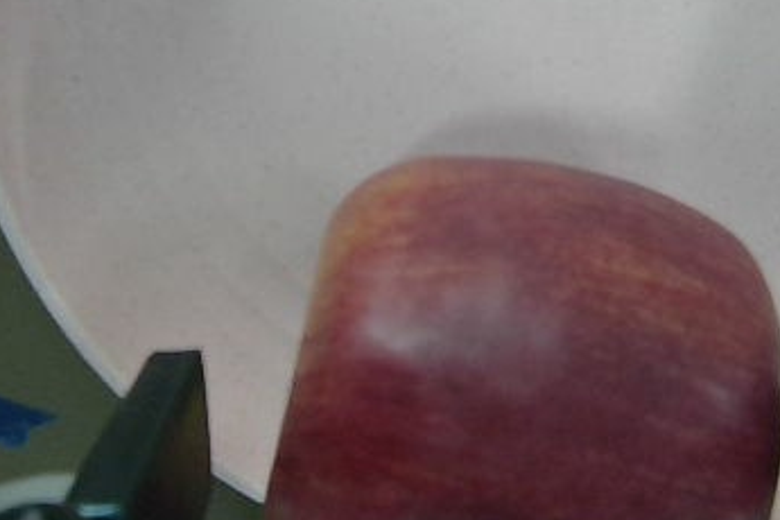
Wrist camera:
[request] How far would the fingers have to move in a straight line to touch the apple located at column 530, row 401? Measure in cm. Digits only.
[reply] 3.0
